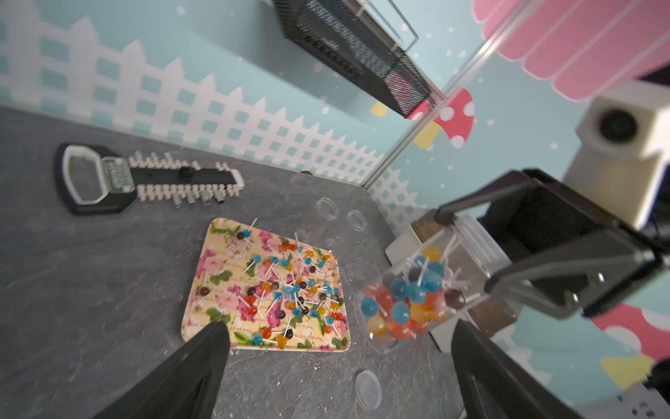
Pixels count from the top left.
The floral-printed tray: how wide? Roughly is fine.
~8 in.
What is the real-world size of the floral-printed tray at its longest? Roughly is fine.
~12 in.
